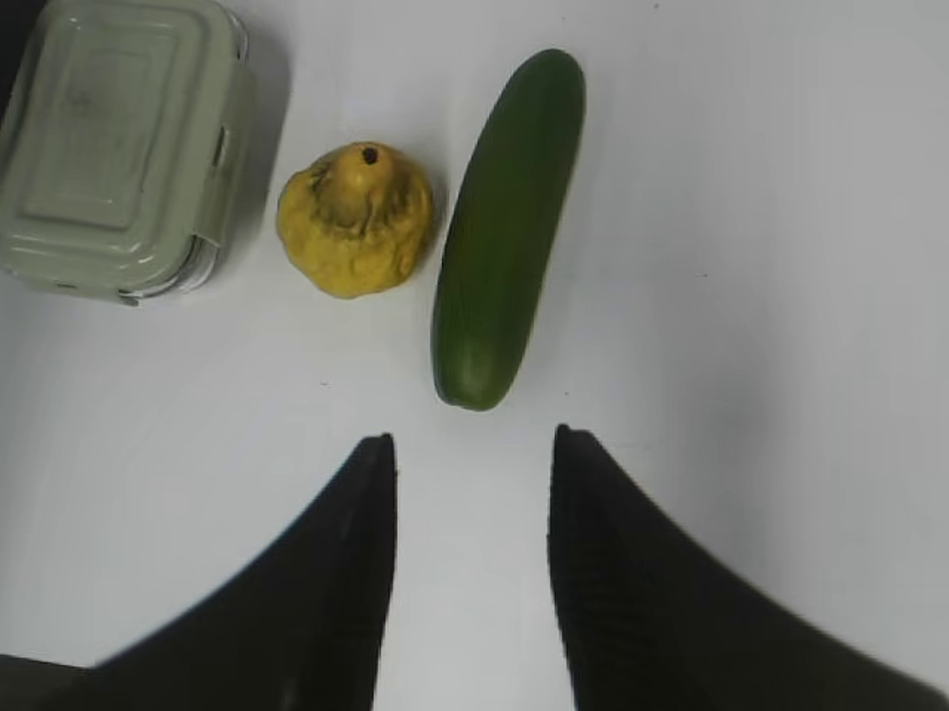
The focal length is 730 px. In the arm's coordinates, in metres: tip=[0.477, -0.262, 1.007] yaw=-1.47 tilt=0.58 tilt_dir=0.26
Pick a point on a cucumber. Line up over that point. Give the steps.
Cucumber: at (510, 222)
Spot straight below the gripper: (513, 451)
Gap right in the image ≈ 0.002 m
Gap up in the image ≈ 0.098 m
Image right, in the arm's axes = (cos(yaw), sin(yaw)) = (cos(-1.47), sin(-1.47)) = (0.101, -0.995)
Image up, in the arm's axes = (-sin(yaw), cos(yaw)) = (0.995, 0.101)
Move = gap right × image right + gap up × image up = 0.002 × (0.101, -0.995) + 0.098 × (0.995, 0.101) = (0.098, 0.008) m
New position = tip + move = (0.477, -0.262) + (0.098, 0.008) = (0.575, -0.254) m
Length of the move = √(0.098² + 0.008²) = 0.098 m
Lined up before the move (within 0.02 m)? 0.098 ≥ 0.02, so no
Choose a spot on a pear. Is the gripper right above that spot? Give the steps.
Pear: at (358, 222)
Spot straight below the gripper: (513, 451)
Gap right in the image ≈ -0.059 m
Gap up in the image ≈ 0.093 m
Image right, in the arm's axes = (cos(yaw), sin(yaw)) = (cos(-1.47), sin(-1.47)) = (0.101, -0.995)
Image up, in the arm's axes = (-sin(yaw), cos(yaw)) = (0.995, 0.101)
Move = gap right × image right + gap up × image up = -0.059 × (0.101, -0.995) + 0.093 × (0.995, 0.101) = (0.087, 0.068) m
New position = tip + move = (0.477, -0.262) + (0.087, 0.068) = (0.564, -0.194) m
Length of the move = √(0.087² + 0.068²) = 0.110 m
Lined up (within 0.02 m)? 0.110 ≥ 0.02, so no
